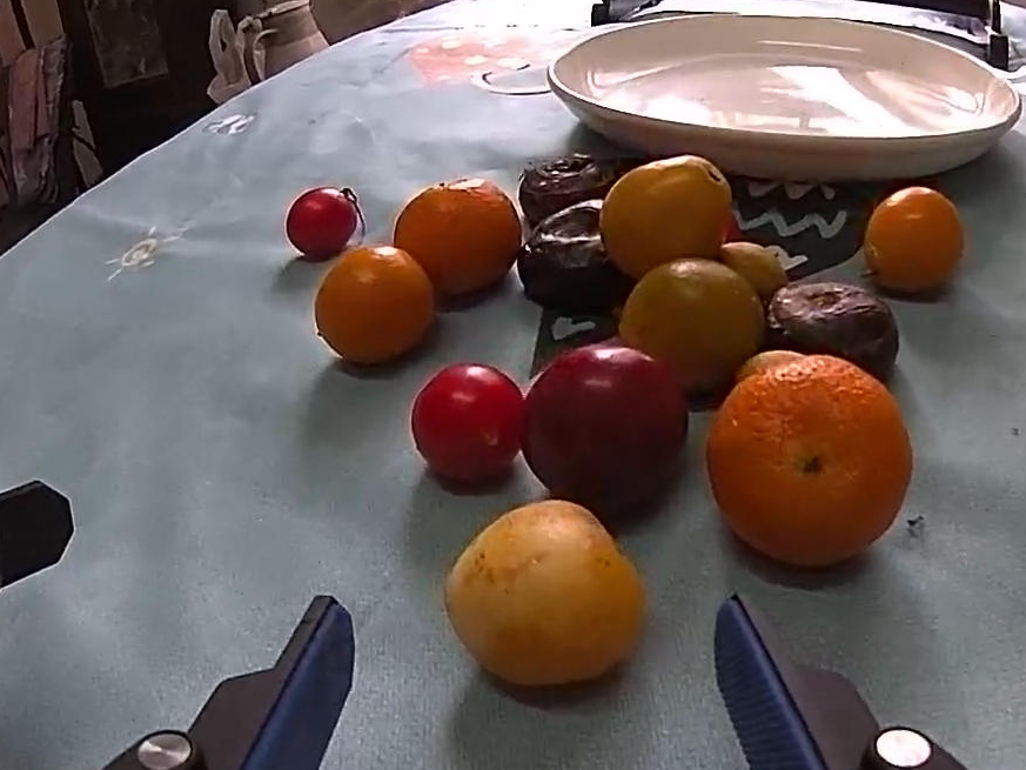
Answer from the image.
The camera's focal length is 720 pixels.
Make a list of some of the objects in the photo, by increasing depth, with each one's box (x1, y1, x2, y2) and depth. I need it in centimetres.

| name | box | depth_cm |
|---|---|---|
| red cherry tomato | [411, 364, 524, 484] | 17.8 |
| dark dried fruit | [767, 282, 899, 380] | 18.4 |
| dark dried fruit | [517, 200, 632, 315] | 23.3 |
| dark dried fruit | [518, 154, 629, 226] | 28.5 |
| red cherry tomato | [286, 187, 362, 261] | 29.5 |
| white oval plate | [549, 14, 1021, 181] | 36.4 |

